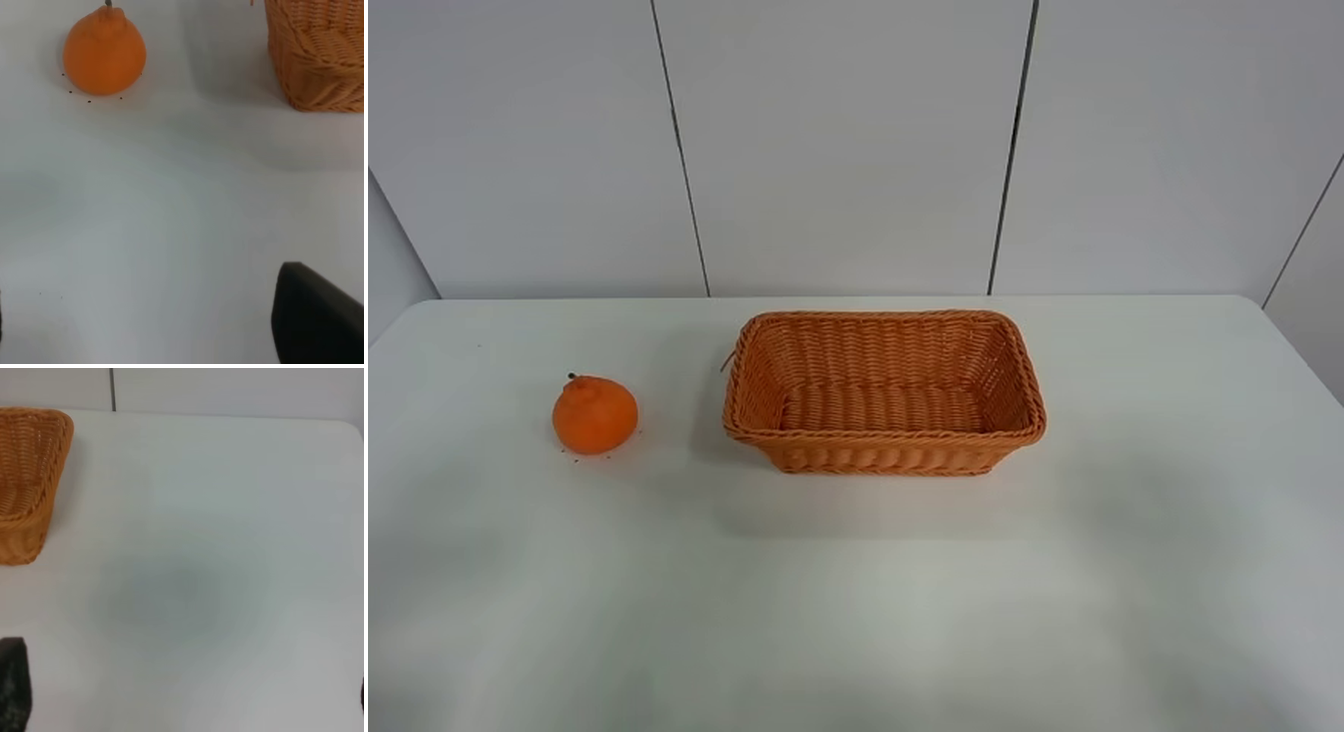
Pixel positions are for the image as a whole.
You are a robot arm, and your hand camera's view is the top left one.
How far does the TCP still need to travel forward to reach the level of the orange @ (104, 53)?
About 13.8 in.
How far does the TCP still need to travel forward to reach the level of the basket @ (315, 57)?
About 12.0 in.
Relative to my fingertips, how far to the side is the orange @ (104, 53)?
From here, 0.8 in left.
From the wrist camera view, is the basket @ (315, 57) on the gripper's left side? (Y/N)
N
